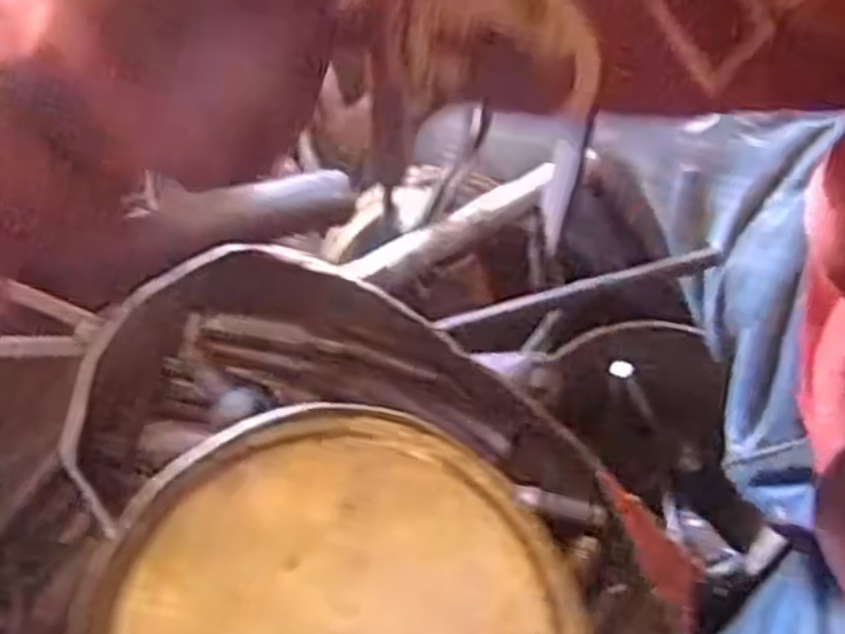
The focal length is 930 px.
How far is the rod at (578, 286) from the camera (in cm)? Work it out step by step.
Opposite edges: (445, 331), (721, 253)
Real span ≈ 16.3 cm
Span in the image = √((721 − 445)² + (331 − 253)²) = 287 px
Distance = focal length × real span ÷ span in the image = 930 × 16.3 ÷ 287 = 52.8 cm
